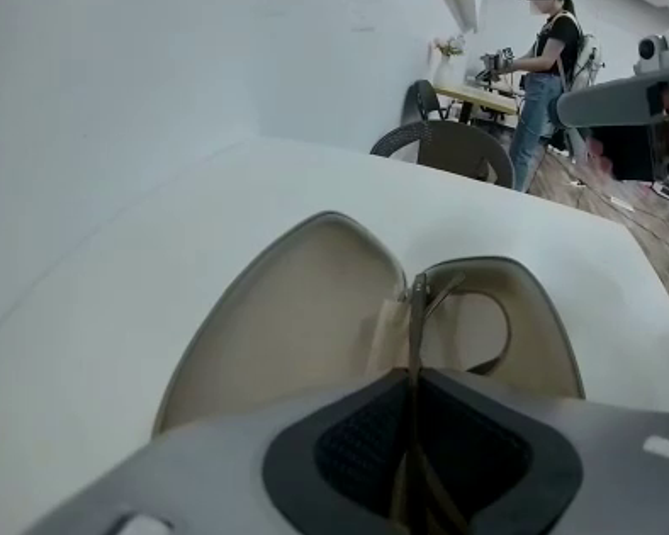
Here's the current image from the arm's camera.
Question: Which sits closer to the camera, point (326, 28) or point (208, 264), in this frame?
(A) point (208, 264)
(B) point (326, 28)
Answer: A

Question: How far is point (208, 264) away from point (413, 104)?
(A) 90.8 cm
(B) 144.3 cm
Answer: B

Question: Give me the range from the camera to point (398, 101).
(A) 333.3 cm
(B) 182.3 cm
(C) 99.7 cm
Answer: C

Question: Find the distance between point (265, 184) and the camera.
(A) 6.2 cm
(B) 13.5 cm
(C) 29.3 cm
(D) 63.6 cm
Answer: C

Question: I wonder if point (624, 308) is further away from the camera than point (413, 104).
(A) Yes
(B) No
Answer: B

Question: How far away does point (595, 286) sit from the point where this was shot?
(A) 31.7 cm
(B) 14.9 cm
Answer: B

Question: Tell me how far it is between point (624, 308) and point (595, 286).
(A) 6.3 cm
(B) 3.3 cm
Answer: B

